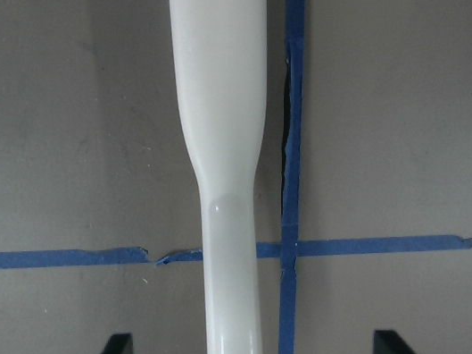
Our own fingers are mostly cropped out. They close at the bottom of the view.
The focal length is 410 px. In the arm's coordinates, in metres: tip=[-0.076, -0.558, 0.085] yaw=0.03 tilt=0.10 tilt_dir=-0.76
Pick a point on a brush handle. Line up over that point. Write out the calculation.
Brush handle: at (217, 13)
Spot straight below the gripper: (247, 329)
Gap right in the image ≈ -0.010 m
Gap up in the image ≈ 0.127 m
Image right, in the arm's axes = (cos(yaw), sin(yaw)) = (cos(0.03), sin(0.03)) = (1.000, 0.030)
Image up, in the arm's axes = (-sin(yaw), cos(yaw)) = (-0.030, 1.000)
Move = gap right · image right + gap up · image up = -0.010 · (1.000, 0.030) + 0.127 · (-0.030, 1.000) = (-0.014, 0.127) m
New position = tip + move = (-0.076, -0.558) + (-0.014, 0.127) = (-0.090, -0.431) m
Length of the move = √((-0.014)² + 0.127²) = 0.128 m
Lined up before moving (within 0.02 m)? 0.128 ≥ 0.02, so no
